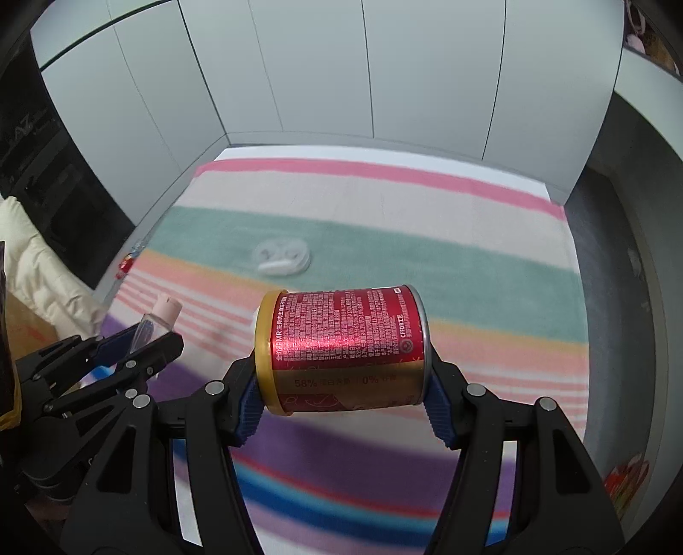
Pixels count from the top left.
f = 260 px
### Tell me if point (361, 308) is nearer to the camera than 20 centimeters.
yep

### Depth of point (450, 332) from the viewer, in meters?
0.201 meters

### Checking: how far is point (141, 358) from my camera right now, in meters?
0.114 meters

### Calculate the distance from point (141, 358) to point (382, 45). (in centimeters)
102.4 centimeters

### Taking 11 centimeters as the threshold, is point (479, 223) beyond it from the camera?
yep

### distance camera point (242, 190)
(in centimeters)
33.5 centimeters

